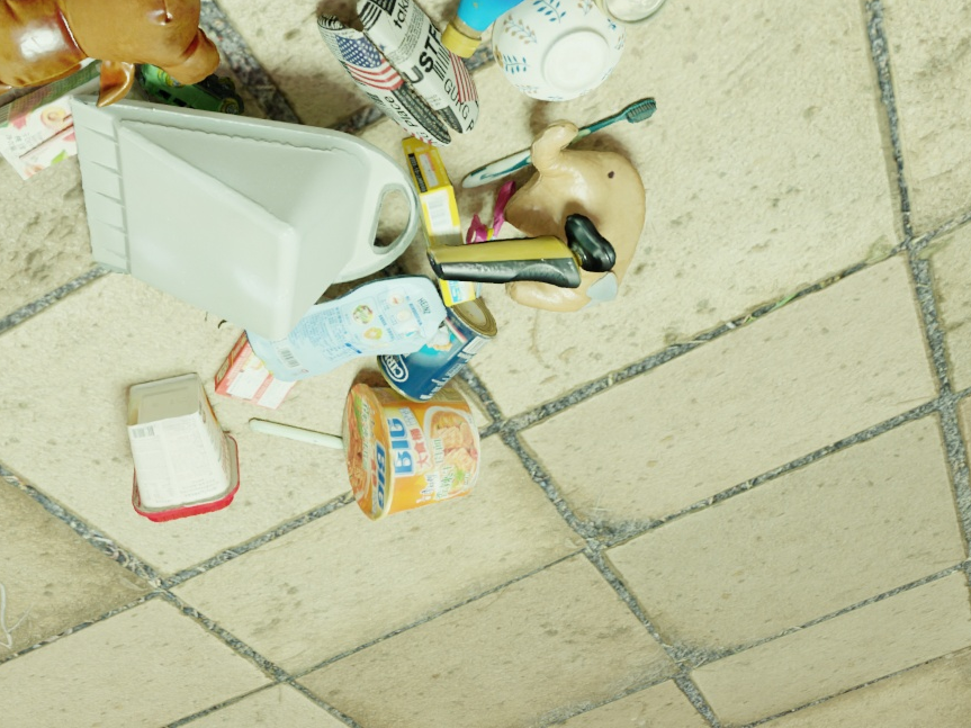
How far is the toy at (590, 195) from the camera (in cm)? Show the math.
Edges: (568, 121), (568, 312)
Physical size across the line of sight ≈ 18.0 cm
Apparent size = 312 - 121 = 191 px
Focal length ≈ 1030 px
Distance = focal length * physical size / apparent size = 1030 * 18.0 / 191 = 97.1 cm
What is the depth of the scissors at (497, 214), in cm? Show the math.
Edges: (506, 180), (477, 242)
Physical size across the line of sight ≈ 6.7 cm
Apparent size = sqrt((506 - 477)^2 + (242 - 180)^2) = 68 px
Distance = focal length * physical size / apparent size = 1030 * 6.7 / 68 = 101.5 cm
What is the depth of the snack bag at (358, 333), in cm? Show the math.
Edges: (254, 352), (444, 305)
Physical size across the line of sight ≈ 19.1 cm
Apparent size = sqrt((444 - 254)^2 + (352 - 305)^2) = 196 px
Distance = focal length * physical size / apparent size = 1030 * 19.1 / 196 = 100.4 cm
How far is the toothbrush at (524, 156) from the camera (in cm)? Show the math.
Edges: (461, 186), (656, 104)
Physical size across the line of sight ≈ 19.7 cm
Apparent size = sqrt((656 - 461)^2 + (186 - 104)^2) = 212 px
Distance = focal length * physical size / apparent size = 1030 * 19.7 / 212 = 95.7 cm
